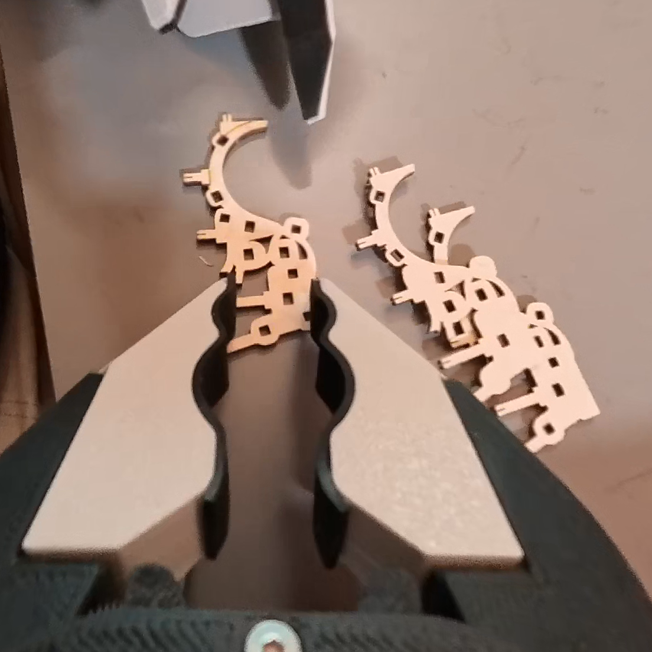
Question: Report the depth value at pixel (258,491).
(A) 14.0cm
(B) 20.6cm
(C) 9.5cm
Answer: (A)

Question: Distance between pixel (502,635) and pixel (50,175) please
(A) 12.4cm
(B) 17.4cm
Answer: (B)

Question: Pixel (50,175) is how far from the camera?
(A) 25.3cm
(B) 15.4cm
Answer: (B)

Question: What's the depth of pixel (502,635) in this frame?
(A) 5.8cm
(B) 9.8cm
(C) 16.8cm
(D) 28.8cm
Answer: (A)

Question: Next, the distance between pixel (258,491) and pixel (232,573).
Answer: 2.3cm

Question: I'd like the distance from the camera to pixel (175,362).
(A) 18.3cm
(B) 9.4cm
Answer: (B)

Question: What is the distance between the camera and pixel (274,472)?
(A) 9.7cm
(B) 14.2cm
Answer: (B)

